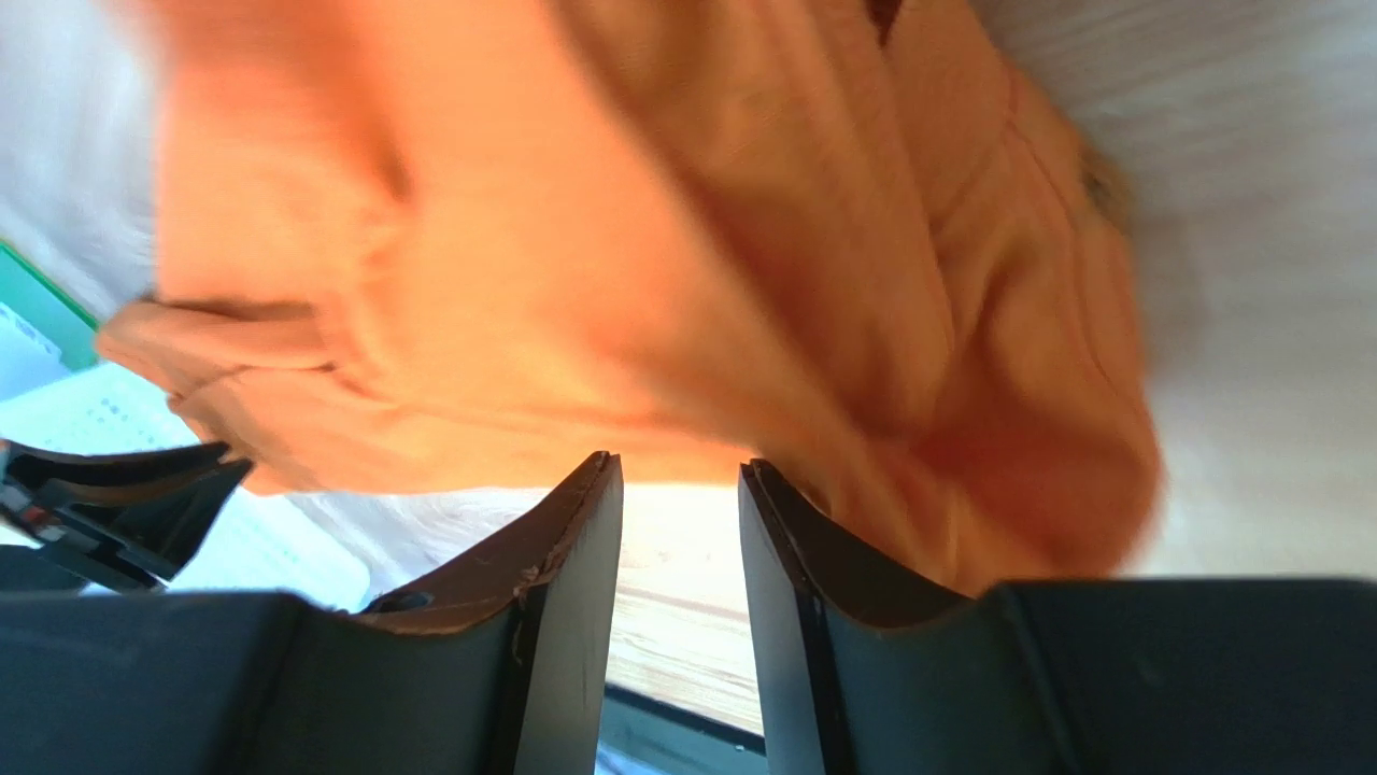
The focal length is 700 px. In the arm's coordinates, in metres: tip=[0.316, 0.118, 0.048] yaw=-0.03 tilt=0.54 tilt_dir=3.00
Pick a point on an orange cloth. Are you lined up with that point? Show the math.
Orange cloth: at (685, 235)
Where the gripper would land: (742, 376)
Gap right in the picture ≈ -0.006 m
Gap up in the picture ≈ 0.047 m
Picture right, in the arm's axes = (cos(yaw), sin(yaw)) = (cos(-0.03), sin(-0.03)) = (1.000, -0.030)
Picture up, in the arm's axes = (-sin(yaw), cos(yaw)) = (0.030, 1.000)
Move = gap right · picture right + gap up · picture up = -0.006 · (1.000, -0.030) + 0.047 · (0.030, 1.000) = (-0.005, 0.047) m
New position = tip + move = (0.316, 0.118) + (-0.005, 0.047) = (0.311, 0.165) m
Length of the move = √((-0.005)² + 0.047²) = 0.047 m
Lined up (within 0.02 m)? 0.047 ≥ 0.02, so no
